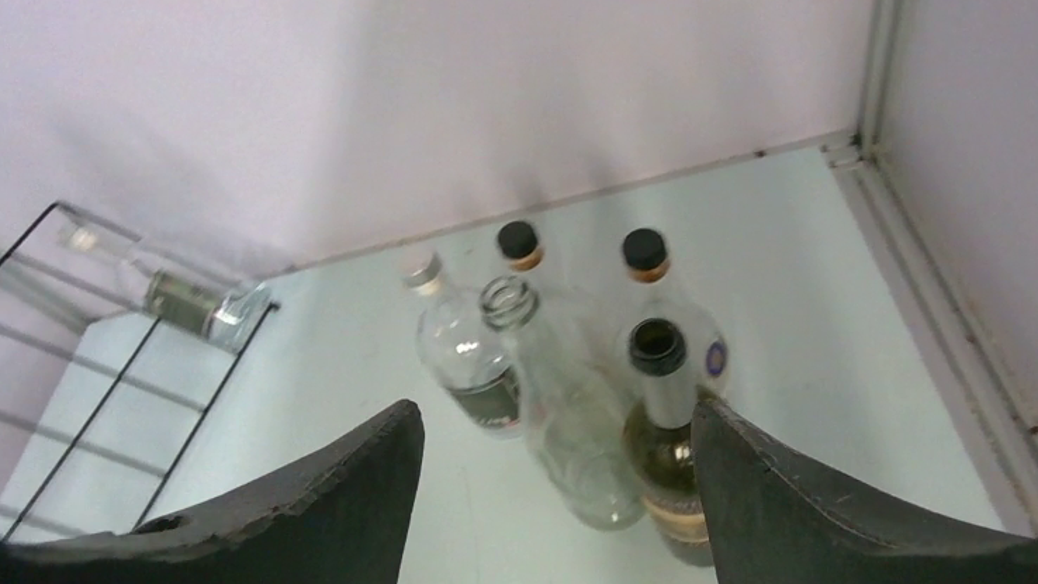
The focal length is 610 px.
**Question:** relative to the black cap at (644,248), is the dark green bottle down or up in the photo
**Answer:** down

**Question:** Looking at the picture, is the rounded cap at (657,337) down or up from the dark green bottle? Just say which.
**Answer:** up

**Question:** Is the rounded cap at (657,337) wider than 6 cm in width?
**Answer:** Nope

